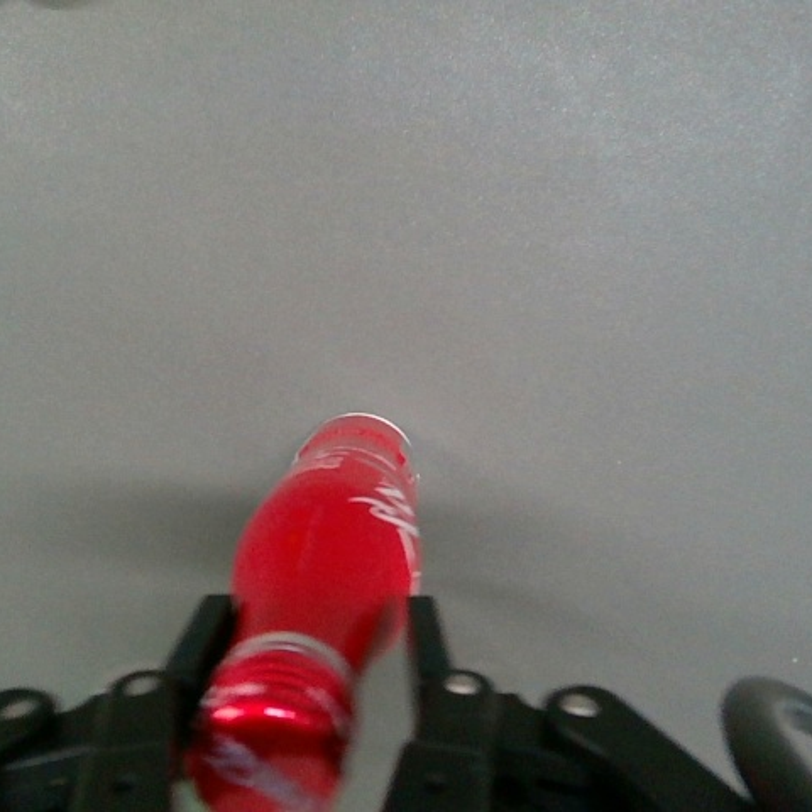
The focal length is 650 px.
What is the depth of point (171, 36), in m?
0.263
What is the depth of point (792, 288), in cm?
26.0
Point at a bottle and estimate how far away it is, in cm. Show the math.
Position in the image: (329, 554)
Opposite edges: (234, 598), (395, 638)
Apparent size = sqrt((395 - 234)**2 + (638 - 598)**2) = 166 px
Actual size ~ 3.7 cm
Depth = focal length * actual size / apparent size = 650 * 3.7 / 166 = 14.5 cm
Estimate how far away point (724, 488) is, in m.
0.277
